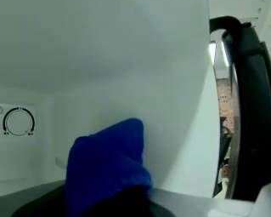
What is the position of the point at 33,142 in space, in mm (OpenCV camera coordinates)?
(-140, 50, 138)

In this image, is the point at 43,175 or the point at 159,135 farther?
the point at 43,175

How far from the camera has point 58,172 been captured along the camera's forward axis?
5.86 inches

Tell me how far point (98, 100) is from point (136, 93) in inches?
1.70

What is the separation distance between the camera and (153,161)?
0.102m

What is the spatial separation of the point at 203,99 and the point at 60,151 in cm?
17.4

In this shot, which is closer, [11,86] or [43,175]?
[11,86]

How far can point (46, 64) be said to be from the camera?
85mm

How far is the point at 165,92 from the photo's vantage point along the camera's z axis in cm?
10.6

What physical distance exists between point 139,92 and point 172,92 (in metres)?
0.027

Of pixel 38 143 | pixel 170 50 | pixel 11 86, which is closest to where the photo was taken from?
pixel 170 50

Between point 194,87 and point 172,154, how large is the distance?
0.167ft

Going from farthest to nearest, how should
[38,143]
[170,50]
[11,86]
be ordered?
[38,143], [11,86], [170,50]

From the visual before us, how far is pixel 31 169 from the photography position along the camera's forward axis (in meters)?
0.131

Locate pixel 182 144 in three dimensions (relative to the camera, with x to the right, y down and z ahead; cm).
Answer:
(3.5, 2.5, 9.6)

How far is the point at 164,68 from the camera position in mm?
101

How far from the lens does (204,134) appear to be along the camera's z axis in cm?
9.2

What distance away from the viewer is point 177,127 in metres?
0.099

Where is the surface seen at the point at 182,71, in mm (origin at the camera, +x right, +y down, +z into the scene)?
(37, -27, 100)

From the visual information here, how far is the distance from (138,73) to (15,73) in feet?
0.393

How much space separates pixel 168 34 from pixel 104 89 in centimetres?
7.9

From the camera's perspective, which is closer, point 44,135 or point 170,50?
point 170,50

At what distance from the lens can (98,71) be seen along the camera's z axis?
4.22 inches
